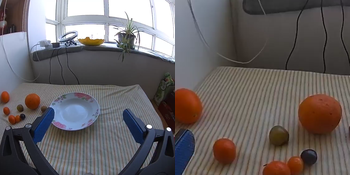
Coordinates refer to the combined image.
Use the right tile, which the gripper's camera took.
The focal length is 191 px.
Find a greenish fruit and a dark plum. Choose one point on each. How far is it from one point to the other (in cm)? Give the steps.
Greenish fruit: pixel (279, 135), depth ≈ 28.5 cm
Dark plum: pixel (308, 157), depth ≈ 25.0 cm
Difference across the image ≈ 4.7 cm
Depth difference = 28.5 - 25.0 = 3.5 cm
Total distance = √(difference across the image² + depth difference²) = √(4.7² + 3.5²) = 5.9 cm
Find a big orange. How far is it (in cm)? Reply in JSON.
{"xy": [320, 113], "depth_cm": 28.4}
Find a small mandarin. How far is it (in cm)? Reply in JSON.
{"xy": [224, 150], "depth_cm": 24.7}
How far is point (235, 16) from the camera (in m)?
0.61
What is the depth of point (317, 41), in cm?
58.5
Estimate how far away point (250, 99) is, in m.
0.40
